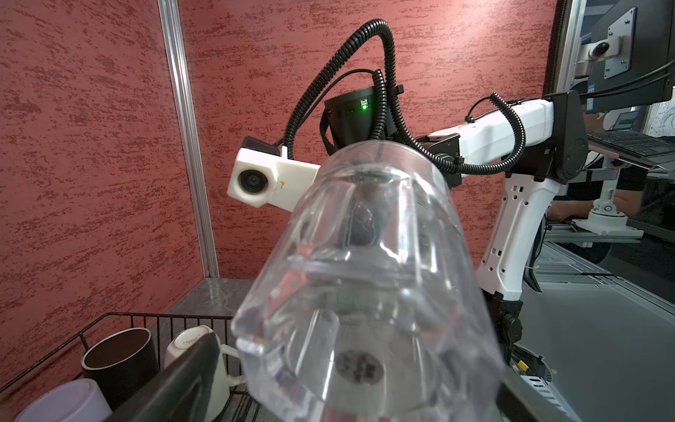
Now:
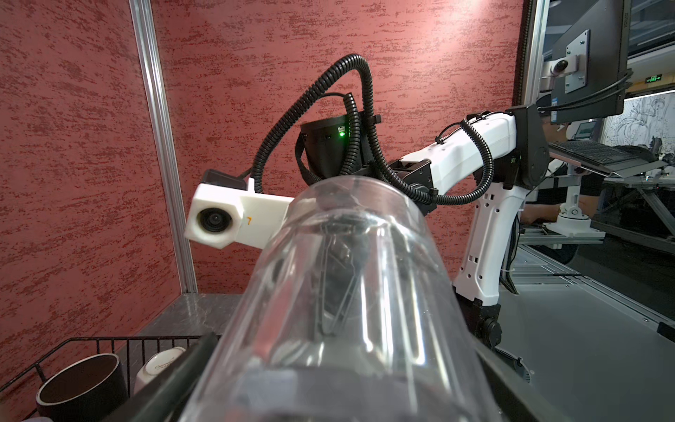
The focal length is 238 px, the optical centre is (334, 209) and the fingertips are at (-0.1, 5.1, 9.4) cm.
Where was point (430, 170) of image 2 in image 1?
[458, 143]
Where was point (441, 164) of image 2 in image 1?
[470, 140]
